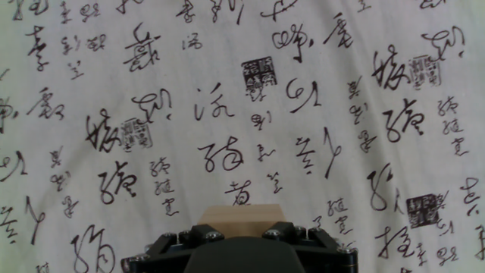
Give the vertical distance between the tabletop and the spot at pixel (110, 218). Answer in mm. Approximately 0 millimeters.
